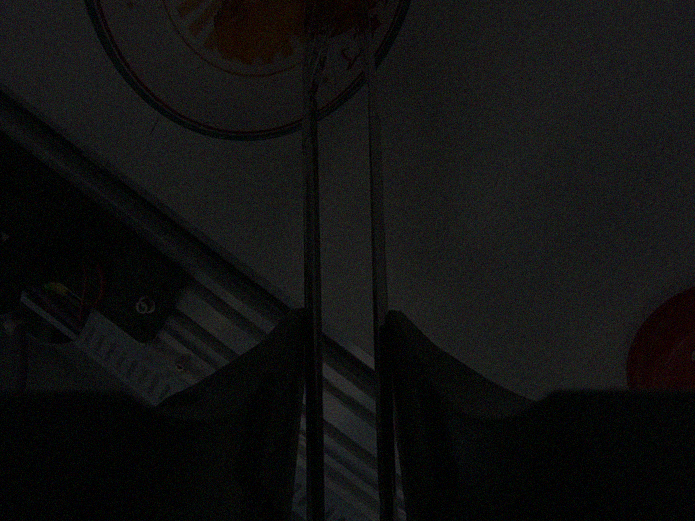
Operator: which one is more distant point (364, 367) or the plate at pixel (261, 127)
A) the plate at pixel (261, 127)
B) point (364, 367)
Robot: B
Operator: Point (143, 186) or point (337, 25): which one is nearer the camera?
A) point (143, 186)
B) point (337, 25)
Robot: B
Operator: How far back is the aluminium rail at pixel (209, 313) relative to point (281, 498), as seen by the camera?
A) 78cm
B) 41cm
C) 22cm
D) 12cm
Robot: C
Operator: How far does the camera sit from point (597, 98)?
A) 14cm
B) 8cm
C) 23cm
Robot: C
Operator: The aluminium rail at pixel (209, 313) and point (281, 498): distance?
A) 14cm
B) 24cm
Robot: B
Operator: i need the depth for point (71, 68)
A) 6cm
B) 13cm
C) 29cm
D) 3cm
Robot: C
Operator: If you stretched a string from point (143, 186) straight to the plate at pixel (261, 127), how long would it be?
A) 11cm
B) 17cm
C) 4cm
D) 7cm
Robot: A
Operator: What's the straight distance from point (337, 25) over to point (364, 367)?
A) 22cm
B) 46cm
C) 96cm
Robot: A
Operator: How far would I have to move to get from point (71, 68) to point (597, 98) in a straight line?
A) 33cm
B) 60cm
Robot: A
